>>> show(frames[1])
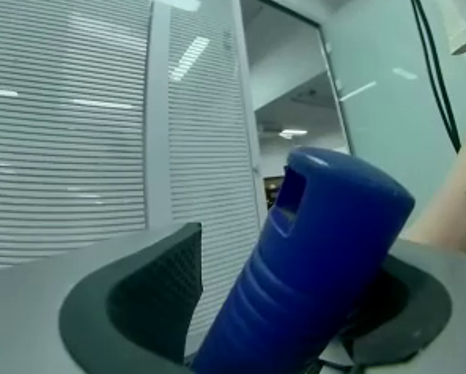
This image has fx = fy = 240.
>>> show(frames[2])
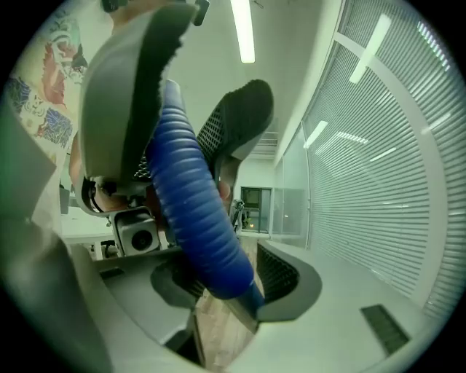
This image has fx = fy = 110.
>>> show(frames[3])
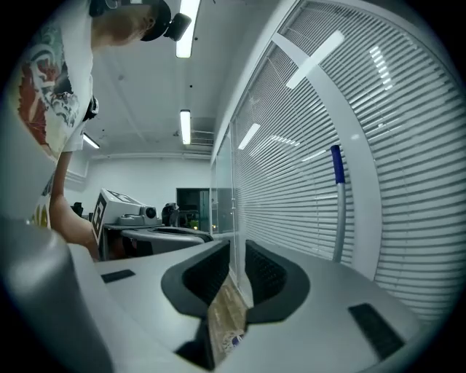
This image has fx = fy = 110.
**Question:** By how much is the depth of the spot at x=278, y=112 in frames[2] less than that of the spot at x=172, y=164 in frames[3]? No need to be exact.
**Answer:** 104 centimeters

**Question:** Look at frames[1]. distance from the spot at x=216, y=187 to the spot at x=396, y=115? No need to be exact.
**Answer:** About 144 centimeters

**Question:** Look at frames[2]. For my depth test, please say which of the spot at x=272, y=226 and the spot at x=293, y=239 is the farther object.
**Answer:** The spot at x=272, y=226

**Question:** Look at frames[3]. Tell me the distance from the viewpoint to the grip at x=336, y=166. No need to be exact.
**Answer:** About 34 centimeters

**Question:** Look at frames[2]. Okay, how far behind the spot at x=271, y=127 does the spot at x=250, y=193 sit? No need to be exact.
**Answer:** About 114 centimeters

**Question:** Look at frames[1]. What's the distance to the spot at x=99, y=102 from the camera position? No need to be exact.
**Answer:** About 85 centimeters

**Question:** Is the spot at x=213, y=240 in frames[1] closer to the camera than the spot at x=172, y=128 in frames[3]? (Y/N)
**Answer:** Y

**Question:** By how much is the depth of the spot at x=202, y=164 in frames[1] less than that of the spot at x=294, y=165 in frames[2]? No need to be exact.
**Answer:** 90 centimeters

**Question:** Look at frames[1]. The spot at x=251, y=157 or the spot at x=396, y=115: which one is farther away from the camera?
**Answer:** The spot at x=396, y=115

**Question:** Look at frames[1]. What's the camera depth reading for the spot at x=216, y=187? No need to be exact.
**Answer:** About 111 centimeters

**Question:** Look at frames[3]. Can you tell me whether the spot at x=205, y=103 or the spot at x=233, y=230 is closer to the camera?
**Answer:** The spot at x=233, y=230

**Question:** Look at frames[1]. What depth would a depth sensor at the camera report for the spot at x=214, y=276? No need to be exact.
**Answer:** About 107 centimeters

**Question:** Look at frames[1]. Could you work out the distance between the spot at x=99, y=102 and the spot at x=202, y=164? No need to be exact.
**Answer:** About 51 centimeters

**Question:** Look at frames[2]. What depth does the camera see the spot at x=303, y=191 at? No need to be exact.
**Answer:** About 157 centimeters

